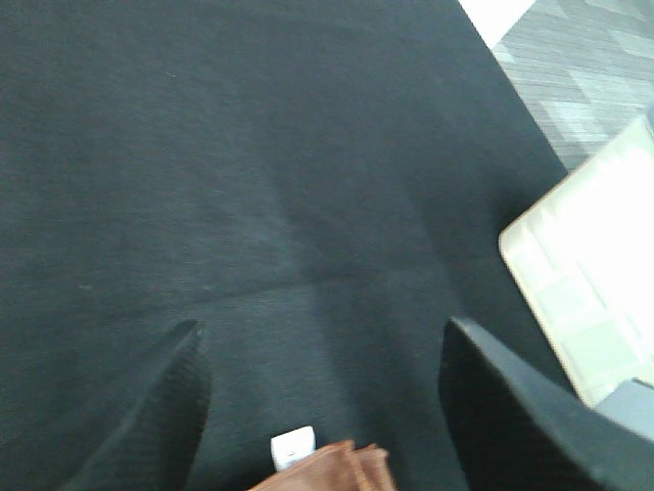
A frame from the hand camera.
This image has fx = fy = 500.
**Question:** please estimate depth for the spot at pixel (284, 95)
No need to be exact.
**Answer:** 497 mm.

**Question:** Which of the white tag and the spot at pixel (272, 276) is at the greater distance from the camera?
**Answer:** The spot at pixel (272, 276).

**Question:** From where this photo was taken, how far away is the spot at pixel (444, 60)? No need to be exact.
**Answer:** 673 mm.

